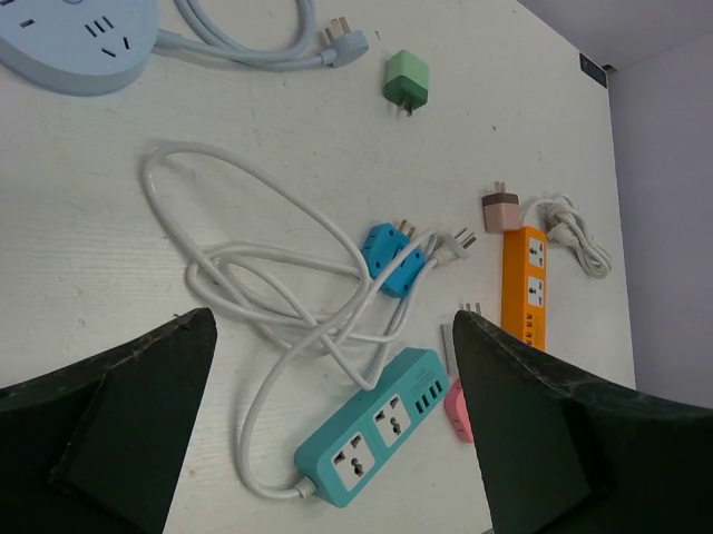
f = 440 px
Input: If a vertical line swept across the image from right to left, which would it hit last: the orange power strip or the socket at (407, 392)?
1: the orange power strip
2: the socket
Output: 2
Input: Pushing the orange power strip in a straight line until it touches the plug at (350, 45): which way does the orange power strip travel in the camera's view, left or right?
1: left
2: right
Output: 1
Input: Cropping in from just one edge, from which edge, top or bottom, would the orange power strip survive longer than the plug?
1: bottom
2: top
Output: 2
